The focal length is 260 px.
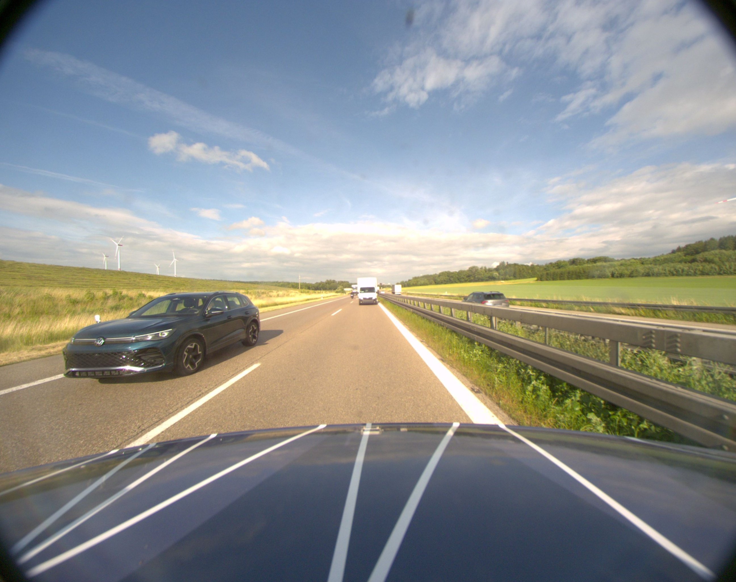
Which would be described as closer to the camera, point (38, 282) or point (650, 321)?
point (650, 321)

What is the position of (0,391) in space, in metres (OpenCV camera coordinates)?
(-7.18, 1.89, 5.02)

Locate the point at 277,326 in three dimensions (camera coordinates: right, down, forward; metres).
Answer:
(-4.59, 1.64, 12.85)

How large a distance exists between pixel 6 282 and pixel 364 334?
46.5m

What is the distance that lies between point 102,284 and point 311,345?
53.7m

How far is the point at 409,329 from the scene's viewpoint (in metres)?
10.8

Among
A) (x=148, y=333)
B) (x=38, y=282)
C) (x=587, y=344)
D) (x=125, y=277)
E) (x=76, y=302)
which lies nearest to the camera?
(x=587, y=344)

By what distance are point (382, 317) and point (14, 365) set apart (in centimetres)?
1365

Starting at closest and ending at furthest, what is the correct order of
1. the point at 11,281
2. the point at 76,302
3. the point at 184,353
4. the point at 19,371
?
the point at 184,353 → the point at 19,371 → the point at 76,302 → the point at 11,281

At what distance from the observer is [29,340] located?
32.1 feet

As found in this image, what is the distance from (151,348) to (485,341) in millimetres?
5879

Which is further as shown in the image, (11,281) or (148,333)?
(11,281)

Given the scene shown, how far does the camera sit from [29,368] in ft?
22.0

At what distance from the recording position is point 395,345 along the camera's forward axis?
7.71 m

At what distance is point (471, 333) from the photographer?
5.50 m

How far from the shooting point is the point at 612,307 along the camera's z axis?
17.0 metres

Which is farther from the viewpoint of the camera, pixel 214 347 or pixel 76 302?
pixel 76 302

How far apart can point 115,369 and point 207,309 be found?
1978mm

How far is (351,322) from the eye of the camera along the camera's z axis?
13823 millimetres

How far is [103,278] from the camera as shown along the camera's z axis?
157 feet

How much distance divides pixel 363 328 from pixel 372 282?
61.4 feet

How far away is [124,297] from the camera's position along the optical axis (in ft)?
98.0

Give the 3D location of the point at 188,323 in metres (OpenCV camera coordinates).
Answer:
(-3.79, 0.62, 5.42)
